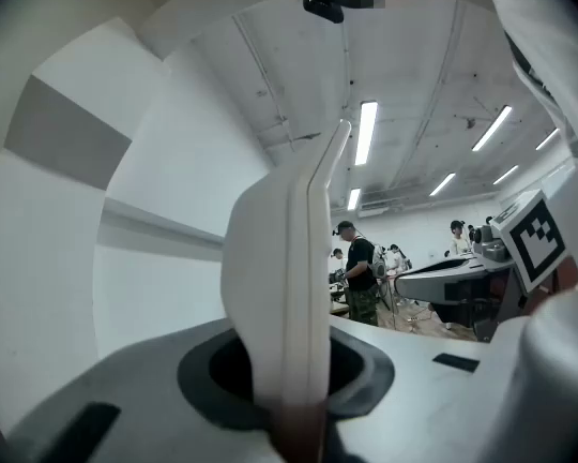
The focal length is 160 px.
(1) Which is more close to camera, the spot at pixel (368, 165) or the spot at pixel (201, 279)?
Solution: the spot at pixel (201, 279)
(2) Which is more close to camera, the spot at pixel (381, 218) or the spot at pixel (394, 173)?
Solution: the spot at pixel (394, 173)
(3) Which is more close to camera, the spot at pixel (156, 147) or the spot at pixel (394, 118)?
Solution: the spot at pixel (156, 147)
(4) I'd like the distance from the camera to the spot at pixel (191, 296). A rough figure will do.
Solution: 0.9 meters
